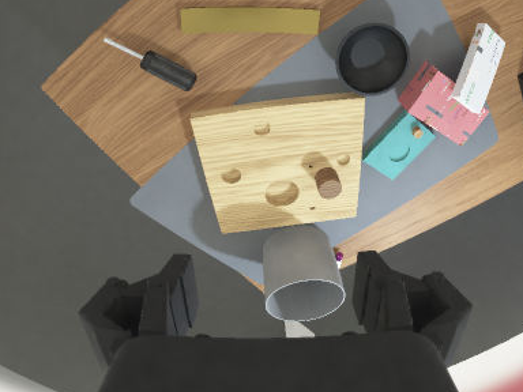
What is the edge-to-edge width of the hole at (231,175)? 0.026 metres.
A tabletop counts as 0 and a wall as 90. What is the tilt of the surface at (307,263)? 89 deg.
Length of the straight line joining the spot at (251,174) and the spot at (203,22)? 0.198 metres.
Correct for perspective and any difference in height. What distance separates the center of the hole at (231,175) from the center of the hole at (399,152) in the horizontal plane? 0.225 metres.
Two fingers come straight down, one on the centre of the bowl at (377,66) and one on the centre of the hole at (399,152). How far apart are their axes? 0.146 metres.
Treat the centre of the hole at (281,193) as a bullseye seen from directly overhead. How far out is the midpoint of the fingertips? 0.199 metres.
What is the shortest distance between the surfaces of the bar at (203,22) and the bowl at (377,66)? 0.027 metres.
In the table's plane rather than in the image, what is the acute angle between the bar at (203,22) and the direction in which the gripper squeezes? 4 deg.
